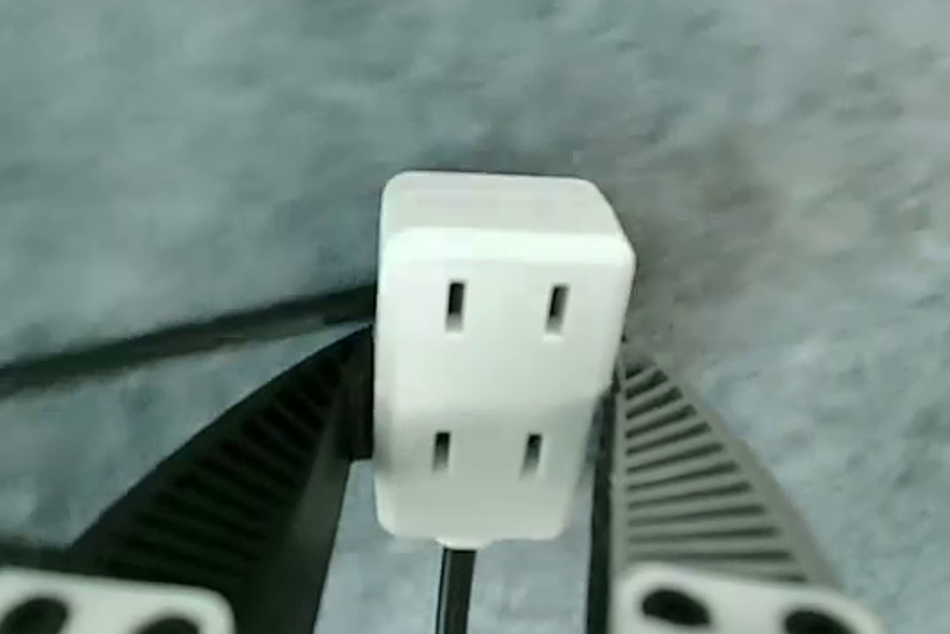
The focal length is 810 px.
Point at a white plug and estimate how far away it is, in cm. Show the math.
Location: (505, 272)
Opposite edges: (376, 356), (609, 367)
Apparent size = √((609 - 376)² + (367 - 356)²) = 233 px
Actual size ≈ 3.0 cm
Distance from the camera = focal length × actual size / apparent size = 810 × 3.0 / 233 = 10.4 cm
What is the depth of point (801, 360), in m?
0.133
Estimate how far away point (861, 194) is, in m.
0.115
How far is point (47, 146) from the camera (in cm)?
10.0
